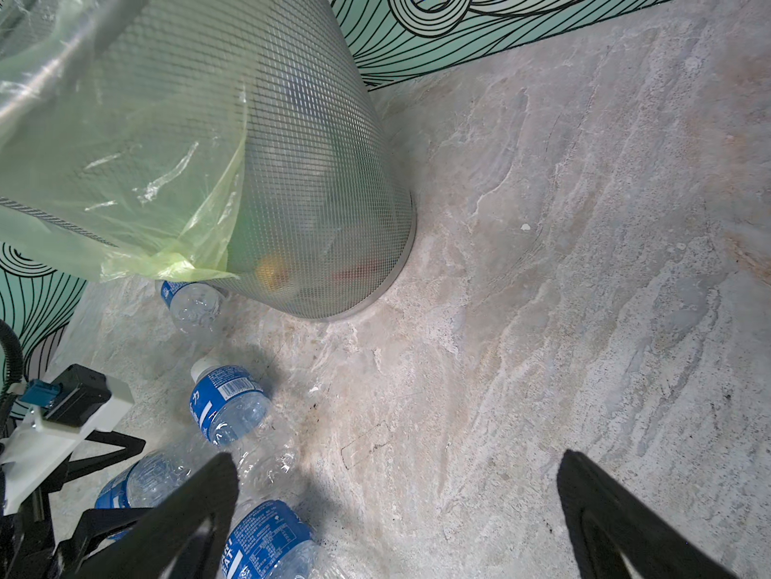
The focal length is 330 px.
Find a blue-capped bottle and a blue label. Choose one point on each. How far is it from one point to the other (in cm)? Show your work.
Blue-capped bottle: at (240, 423), depth ~ 31.9 cm
Blue label: at (230, 380), depth ~ 33.5 cm
Gap across the image ~ 3.9 cm
Depth gap = 33.5 - 31.9 = 1.6 cm
Distance = sqrt(gap across the image**2 + depth gap**2) = sqrt(3.9**2 + 1.6**2) = 4.2 cm
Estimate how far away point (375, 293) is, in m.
0.355
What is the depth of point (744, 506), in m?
0.203
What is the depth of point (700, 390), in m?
0.232
